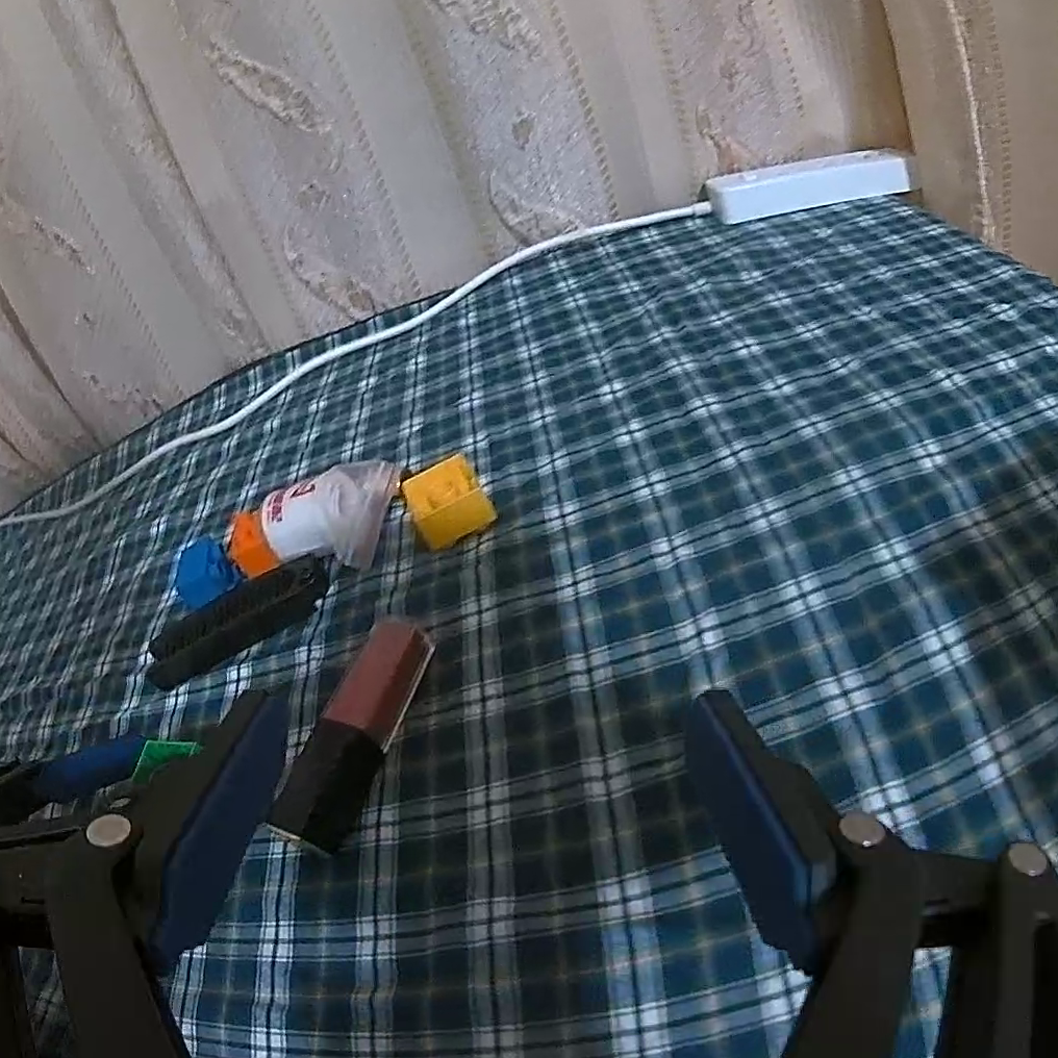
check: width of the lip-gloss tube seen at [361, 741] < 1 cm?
no
